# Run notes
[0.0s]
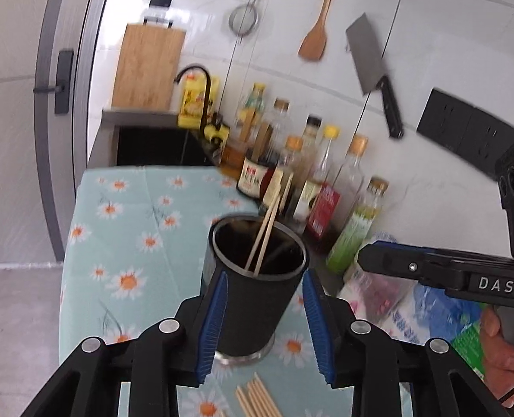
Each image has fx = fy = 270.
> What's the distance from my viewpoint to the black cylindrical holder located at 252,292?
23.4 centimetres
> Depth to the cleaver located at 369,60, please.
44.6 centimetres
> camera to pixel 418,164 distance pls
39.5 centimetres
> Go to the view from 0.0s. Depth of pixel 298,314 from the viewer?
39.8 centimetres
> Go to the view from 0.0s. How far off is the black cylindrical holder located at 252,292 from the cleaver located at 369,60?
49.1 centimetres
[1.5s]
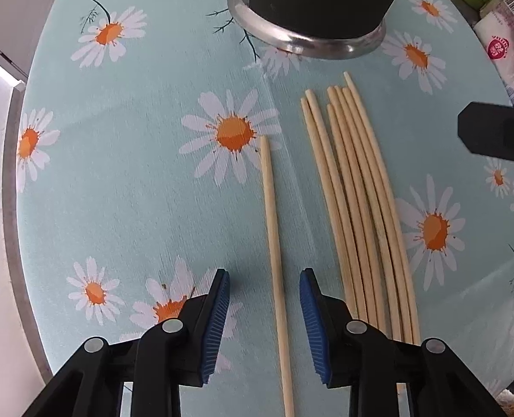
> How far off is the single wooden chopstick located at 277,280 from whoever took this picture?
12.9 centimetres
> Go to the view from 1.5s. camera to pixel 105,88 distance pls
13.8 centimetres
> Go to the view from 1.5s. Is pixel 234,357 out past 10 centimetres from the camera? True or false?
True
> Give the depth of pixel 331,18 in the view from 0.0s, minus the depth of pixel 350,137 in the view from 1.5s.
39.2 centimetres
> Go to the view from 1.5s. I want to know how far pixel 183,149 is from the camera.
13.5 centimetres
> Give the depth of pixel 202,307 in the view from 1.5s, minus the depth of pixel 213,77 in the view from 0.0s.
-95.7 centimetres
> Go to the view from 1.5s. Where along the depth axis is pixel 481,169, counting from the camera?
14.5 centimetres
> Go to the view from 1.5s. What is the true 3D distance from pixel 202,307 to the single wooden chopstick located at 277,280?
4.9 centimetres
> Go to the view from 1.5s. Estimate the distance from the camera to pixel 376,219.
13.4 centimetres
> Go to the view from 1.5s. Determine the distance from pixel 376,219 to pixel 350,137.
4.8 centimetres
